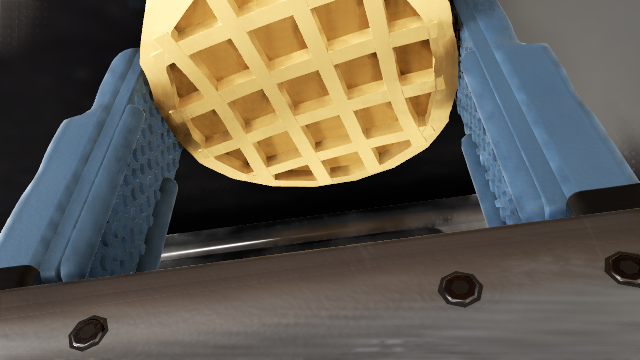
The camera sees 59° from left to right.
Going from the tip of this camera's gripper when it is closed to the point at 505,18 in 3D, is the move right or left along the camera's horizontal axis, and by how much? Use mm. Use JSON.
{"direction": "right", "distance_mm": 44}

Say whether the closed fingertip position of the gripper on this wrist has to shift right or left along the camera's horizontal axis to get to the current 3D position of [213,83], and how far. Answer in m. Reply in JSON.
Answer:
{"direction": "left", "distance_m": 0.022}

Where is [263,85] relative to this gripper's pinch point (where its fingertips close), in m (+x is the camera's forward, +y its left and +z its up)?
(-0.014, 0.010, -0.007)

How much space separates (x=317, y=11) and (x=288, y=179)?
5.8 cm

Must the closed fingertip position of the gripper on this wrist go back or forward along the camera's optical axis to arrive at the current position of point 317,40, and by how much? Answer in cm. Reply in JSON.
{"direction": "back", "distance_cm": 2.4}

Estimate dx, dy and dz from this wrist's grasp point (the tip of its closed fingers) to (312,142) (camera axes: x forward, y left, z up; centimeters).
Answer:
(0.7, -0.1, -1.9)

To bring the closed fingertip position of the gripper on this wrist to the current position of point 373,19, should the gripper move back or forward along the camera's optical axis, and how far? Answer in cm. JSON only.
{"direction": "back", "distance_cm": 2.9}

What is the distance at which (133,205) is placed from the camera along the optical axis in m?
0.121

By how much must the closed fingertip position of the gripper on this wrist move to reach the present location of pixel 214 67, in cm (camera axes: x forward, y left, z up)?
(-1.5, 2.2, -0.3)

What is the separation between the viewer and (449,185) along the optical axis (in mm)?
216

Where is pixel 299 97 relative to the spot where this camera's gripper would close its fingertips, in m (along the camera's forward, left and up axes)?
(-0.005, 0.002, -0.009)

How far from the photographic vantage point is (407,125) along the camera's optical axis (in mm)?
149

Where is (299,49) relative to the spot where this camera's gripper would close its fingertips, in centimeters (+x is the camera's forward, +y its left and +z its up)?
(-1.7, 0.1, 0.1)

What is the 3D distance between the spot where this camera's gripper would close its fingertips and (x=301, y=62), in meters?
0.019

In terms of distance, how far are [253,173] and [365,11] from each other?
0.198 ft

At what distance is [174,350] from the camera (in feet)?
0.204

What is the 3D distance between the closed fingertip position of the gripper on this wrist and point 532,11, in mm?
63

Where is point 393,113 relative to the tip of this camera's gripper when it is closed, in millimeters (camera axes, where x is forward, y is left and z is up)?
(1, -23, -12)

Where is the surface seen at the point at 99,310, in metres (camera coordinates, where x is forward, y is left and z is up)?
(0.068, 0.027, -0.016)

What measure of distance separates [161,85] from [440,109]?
2.74 inches
